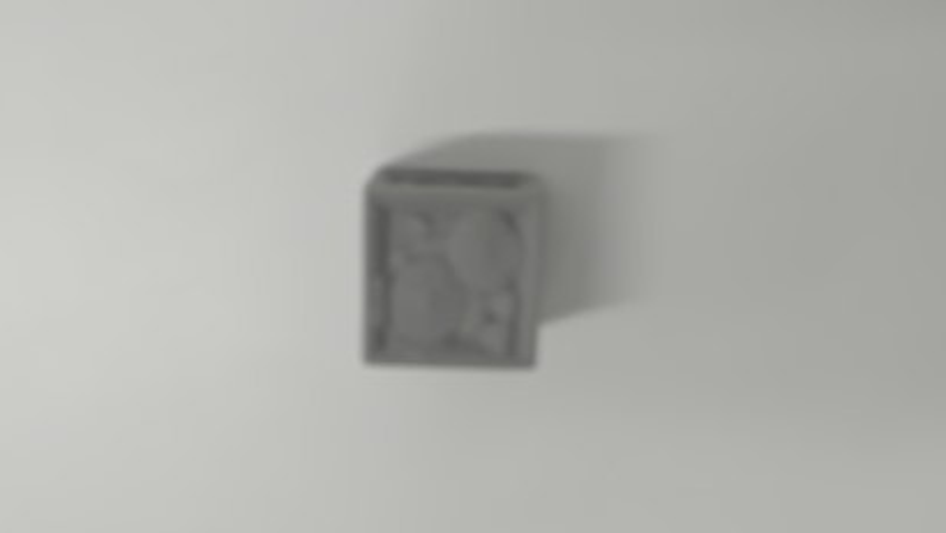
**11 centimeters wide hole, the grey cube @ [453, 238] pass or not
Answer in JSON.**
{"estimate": true}

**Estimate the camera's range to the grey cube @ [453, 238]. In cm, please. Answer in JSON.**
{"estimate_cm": 34.7}

